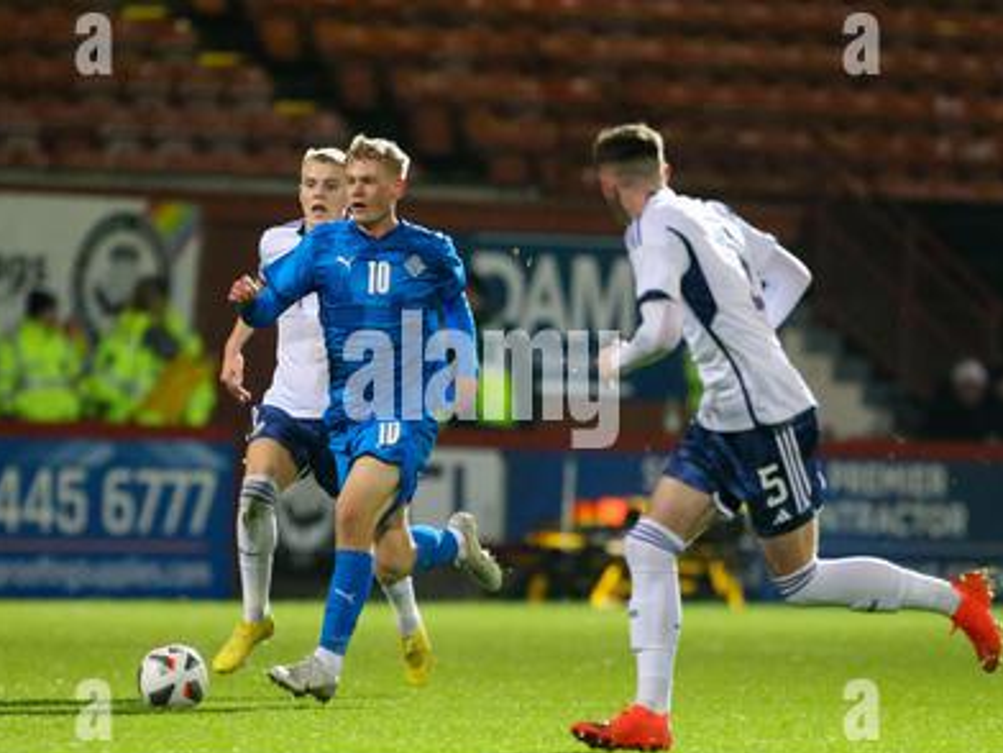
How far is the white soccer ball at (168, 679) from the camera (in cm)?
986.7
